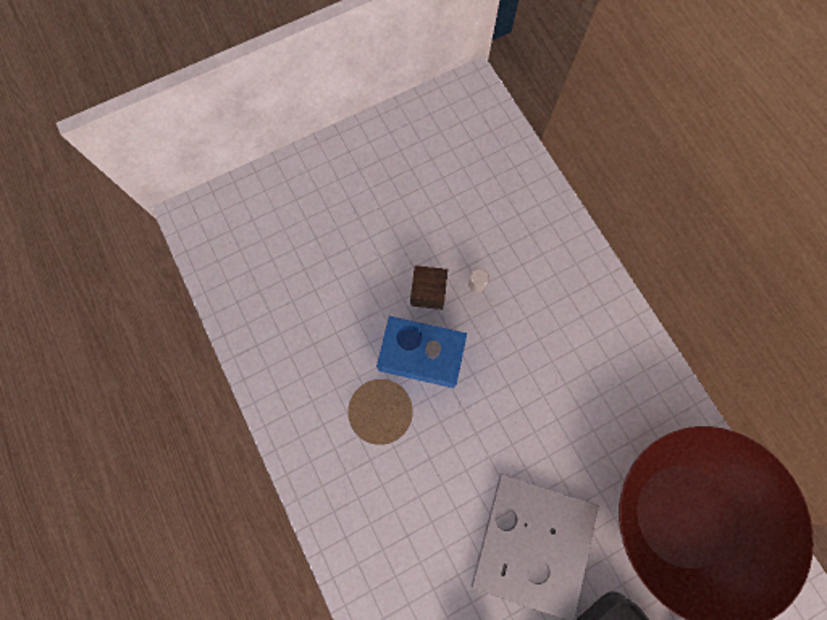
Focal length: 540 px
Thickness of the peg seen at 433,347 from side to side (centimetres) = 2.1
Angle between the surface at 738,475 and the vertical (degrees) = 40
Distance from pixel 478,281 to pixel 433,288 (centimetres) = 7.4
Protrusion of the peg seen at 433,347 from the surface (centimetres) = 3.4
